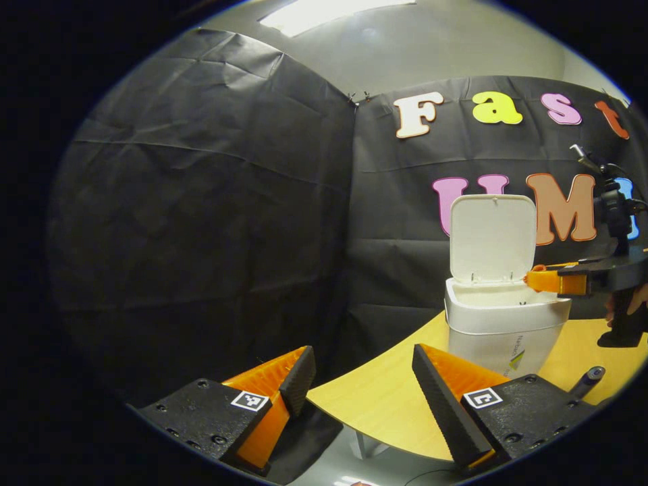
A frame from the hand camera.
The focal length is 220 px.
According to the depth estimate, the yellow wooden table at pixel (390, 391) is 27.2 centimeters from the camera.
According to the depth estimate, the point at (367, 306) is 102.3 centimeters from the camera.
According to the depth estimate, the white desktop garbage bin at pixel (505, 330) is 19.4 centimeters from the camera.
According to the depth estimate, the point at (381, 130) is 92.5 centimeters from the camera.
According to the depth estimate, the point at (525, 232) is 28.6 centimeters from the camera.
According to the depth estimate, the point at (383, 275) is 97.9 centimeters from the camera.
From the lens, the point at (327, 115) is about 80.1 centimeters away.
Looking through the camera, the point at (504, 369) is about 19.7 centimeters away.
